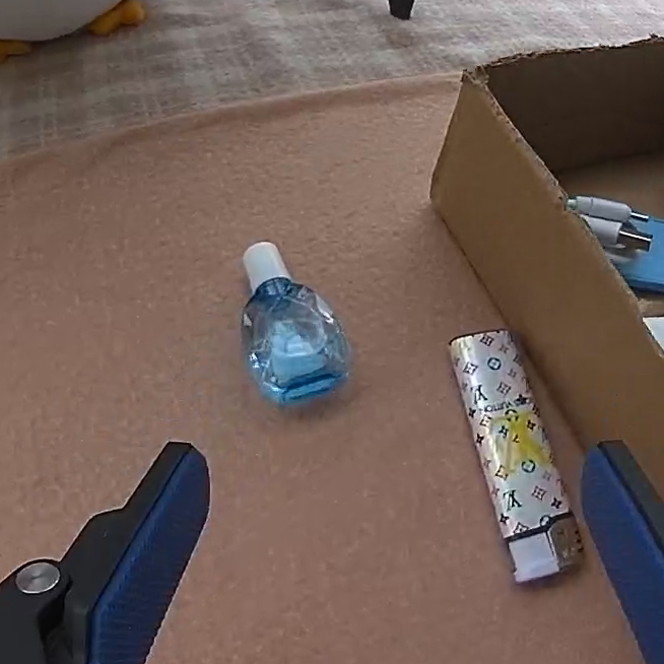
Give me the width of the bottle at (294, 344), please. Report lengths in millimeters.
28 millimeters
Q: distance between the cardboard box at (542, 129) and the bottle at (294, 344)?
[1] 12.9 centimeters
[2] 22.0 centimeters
1
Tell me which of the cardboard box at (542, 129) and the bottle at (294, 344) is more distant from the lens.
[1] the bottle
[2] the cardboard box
2
